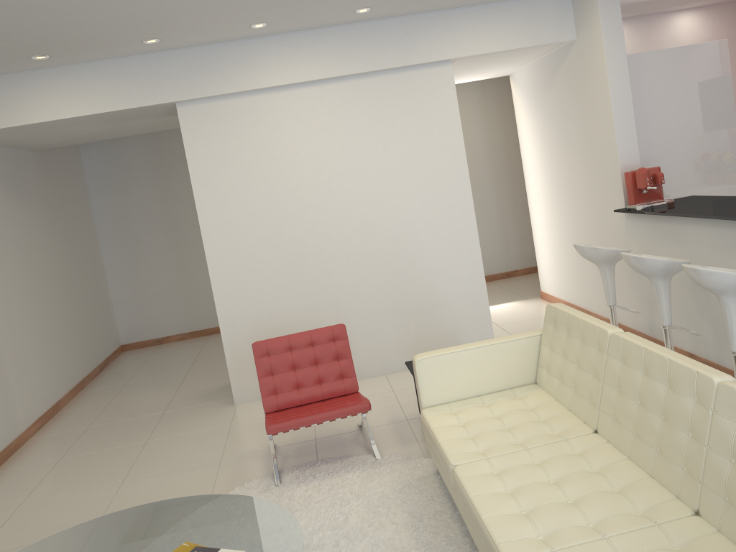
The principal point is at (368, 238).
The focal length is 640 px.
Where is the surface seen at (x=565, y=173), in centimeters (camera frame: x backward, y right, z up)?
(-659, 204, 67)

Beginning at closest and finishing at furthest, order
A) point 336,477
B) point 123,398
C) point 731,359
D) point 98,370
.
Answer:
1. point 336,477
2. point 731,359
3. point 123,398
4. point 98,370

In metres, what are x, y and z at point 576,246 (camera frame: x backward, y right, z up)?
(-5.23, 1.72, -0.06)

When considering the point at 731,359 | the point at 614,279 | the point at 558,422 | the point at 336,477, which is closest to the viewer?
the point at 558,422

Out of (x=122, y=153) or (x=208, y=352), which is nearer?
(x=208, y=352)

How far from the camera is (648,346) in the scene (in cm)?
274

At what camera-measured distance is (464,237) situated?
19.5 feet

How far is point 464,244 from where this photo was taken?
5.94 m

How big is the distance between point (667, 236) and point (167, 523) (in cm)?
404

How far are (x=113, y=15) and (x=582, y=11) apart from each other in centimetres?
388

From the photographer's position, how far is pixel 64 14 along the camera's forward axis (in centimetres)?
408

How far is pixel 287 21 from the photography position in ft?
17.0

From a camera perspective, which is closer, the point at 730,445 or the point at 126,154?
the point at 730,445

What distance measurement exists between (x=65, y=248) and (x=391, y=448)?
16.9 ft

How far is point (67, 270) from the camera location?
7.55 m

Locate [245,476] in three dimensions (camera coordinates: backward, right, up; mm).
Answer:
(-4291, -826, -1608)

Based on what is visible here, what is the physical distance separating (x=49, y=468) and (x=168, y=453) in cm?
100

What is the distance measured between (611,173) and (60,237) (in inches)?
240

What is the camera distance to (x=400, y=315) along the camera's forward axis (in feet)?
19.4

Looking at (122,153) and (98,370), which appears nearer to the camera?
(98,370)

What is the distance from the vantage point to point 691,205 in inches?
194

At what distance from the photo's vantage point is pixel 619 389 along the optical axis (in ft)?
9.56

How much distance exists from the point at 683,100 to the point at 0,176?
6475 mm
